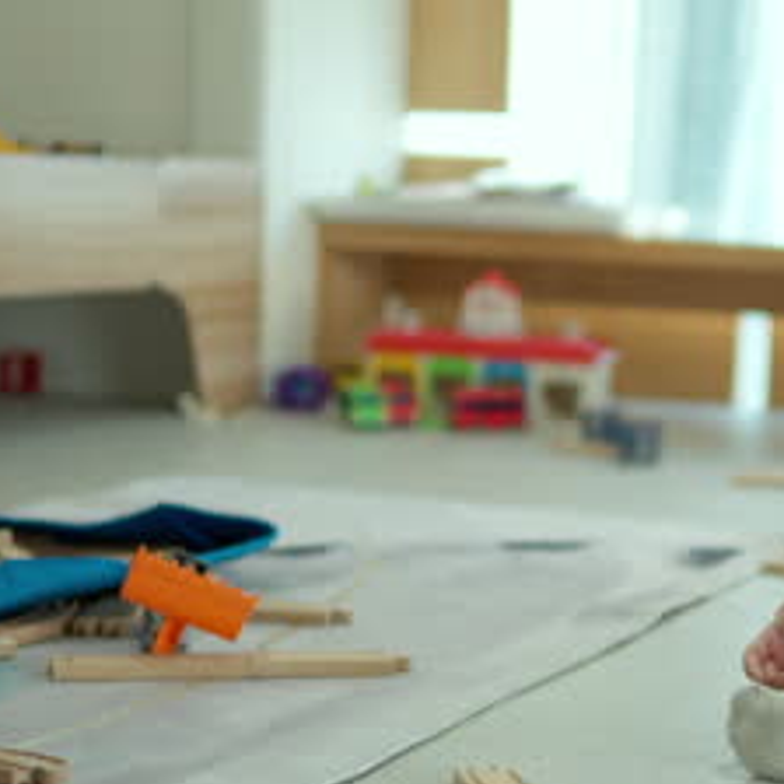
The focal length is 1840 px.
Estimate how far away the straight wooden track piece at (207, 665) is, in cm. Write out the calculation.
Edge pixels: (48, 669), (411, 662)
True size ≈ 23.2 cm
Size in the image = √((411 − 48)² + (669 − 662)²) = 363 px
Depth = focal length × true size / size in the image = 1840 × 23.2 / 363 = 117.6 cm
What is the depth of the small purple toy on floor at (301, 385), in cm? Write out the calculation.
Edge pixels: (270, 388), (333, 388)
True size ≈ 8.8 cm
Size in the image = 333 − 270 = 63 px
Depth = focal length × true size / size in the image = 1840 × 8.8 / 63 = 257.0 cm
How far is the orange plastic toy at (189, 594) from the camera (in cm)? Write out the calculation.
Edge pixels: (122, 584), (236, 639)
True size ≈ 8.1 cm
Size in the image = √((236 − 122)² + (639 − 584)²) = 127 px
Depth = focal length × true size / size in the image = 1840 × 8.1 / 127 = 117.4 cm
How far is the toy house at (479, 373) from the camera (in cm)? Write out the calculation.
Edge pixels: (344, 384), (611, 390)
True size ≈ 36.7 cm
Size in the image = √((611 − 344)² + (390 − 384)²) = 267 px
Depth = focal length × true size / size in the image = 1840 × 36.7 / 267 = 252.9 cm
